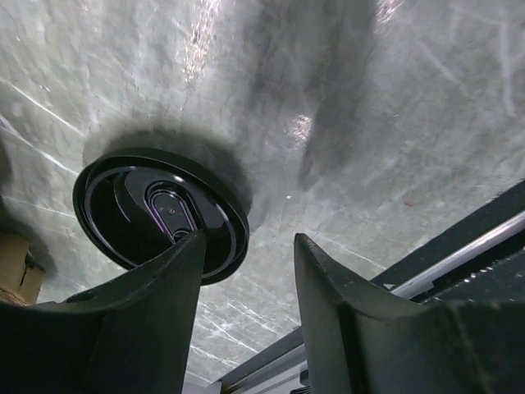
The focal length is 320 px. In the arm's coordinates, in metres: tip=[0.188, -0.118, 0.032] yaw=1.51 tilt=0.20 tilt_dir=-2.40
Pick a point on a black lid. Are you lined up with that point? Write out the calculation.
Black lid: pixel (141, 197)
Going straight down, the gripper lands at: (258, 197)
Gap right in the image ≈ -0.059 m
Gap up in the image ≈ 0.002 m
Image right, in the arm's axes = (cos(yaw), sin(yaw)) = (cos(1.51), sin(1.51)) = (0.061, 0.998)
Image up, in the arm's axes = (-sin(yaw), cos(yaw)) = (-0.998, 0.061)
Move = gap right × image right + gap up × image up = -0.059 × (0.061, 0.998) + 0.002 × (-0.998, 0.061) = (-0.006, -0.059) m
New position = tip + move = (0.188, -0.118) + (-0.006, -0.059) = (0.182, -0.177) m
Length of the move = √((-0.006)² + (-0.059)²) = 0.059 m
Lined up (within 0.02 m)? 0.059 ≥ 0.02, so no
